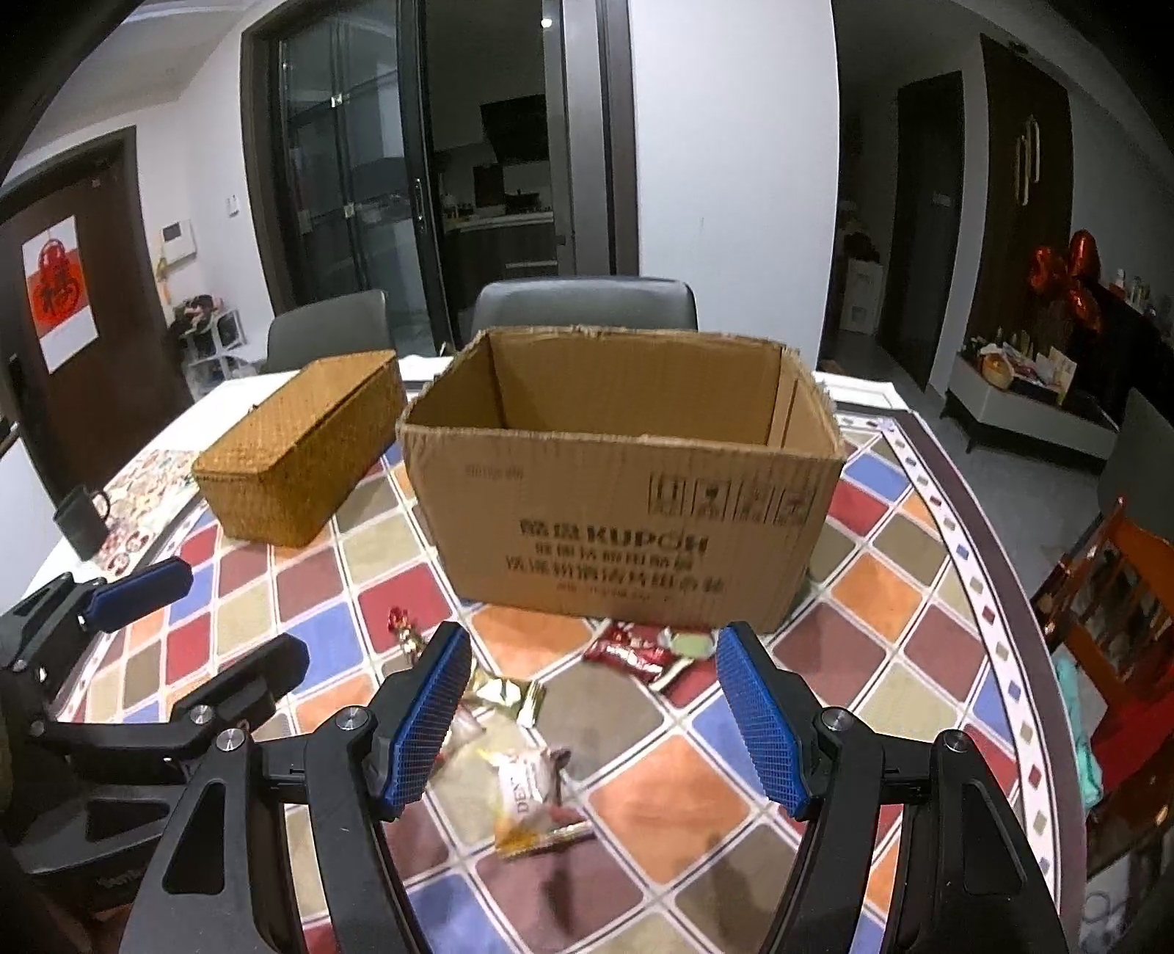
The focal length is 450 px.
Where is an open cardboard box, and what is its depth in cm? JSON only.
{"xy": [624, 499], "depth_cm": 22.0}
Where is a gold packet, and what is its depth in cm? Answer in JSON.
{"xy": [505, 694], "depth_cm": 25.1}
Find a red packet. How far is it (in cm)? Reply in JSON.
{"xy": [635, 653], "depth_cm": 26.2}
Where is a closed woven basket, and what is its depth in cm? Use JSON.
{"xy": [304, 456], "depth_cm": 35.5}
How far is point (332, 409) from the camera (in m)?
0.387
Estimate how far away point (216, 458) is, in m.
0.337
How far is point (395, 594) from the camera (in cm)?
32.5
